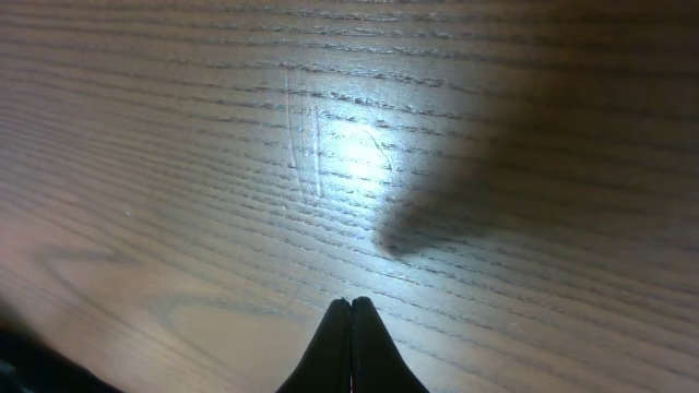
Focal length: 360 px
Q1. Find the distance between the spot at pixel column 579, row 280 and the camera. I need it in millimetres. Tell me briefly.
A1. That's 85 mm.

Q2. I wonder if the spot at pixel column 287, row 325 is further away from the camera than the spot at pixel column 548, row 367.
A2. Yes.

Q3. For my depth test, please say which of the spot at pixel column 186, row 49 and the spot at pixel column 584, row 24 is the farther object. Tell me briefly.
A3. The spot at pixel column 186, row 49 is the farther one.

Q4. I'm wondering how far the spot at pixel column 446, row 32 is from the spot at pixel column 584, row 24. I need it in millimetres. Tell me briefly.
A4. Close to 23 mm.

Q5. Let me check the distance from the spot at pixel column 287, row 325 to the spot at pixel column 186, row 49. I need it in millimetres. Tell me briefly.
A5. Around 108 mm.

